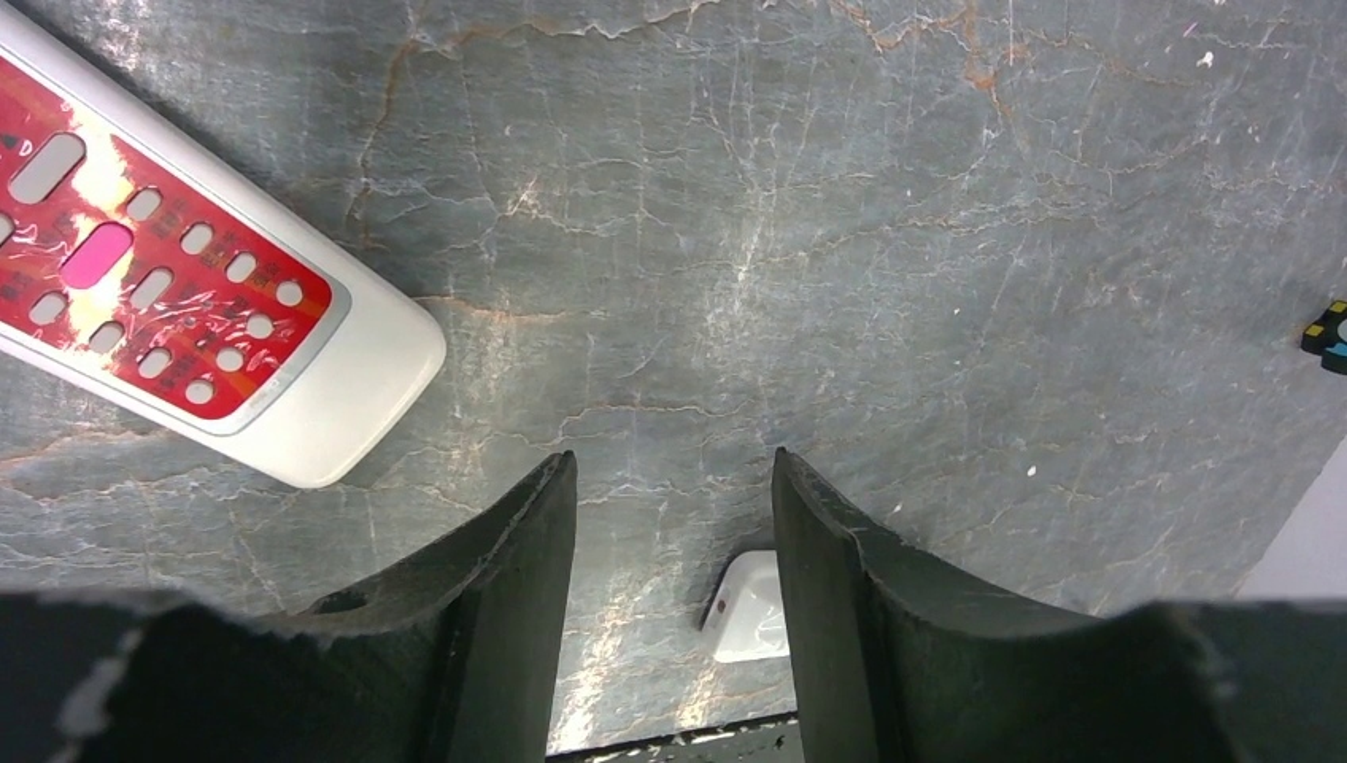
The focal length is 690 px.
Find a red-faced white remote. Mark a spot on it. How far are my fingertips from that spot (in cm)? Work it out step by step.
Where the fingertips would meet: pixel (673, 472), depth ≈ 14.9 cm
Red-faced white remote: pixel (185, 301), depth ≈ 13.8 cm
Ahead = object depth - fingertip depth = 13.8 - 14.9 = -1.1 cm
Right of the fingertips ≈ -10.0 cm
Down from the fingertips ≈ -3.6 cm
Total distance = sqrt(ahead^2 + right^2 + down^2) = sqrt((-1.1)^2 + (-10.0)^2 + (-3.6)^2) = 10.7 cm
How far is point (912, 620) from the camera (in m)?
0.065
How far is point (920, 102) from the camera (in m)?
0.227
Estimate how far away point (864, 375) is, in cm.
27.0
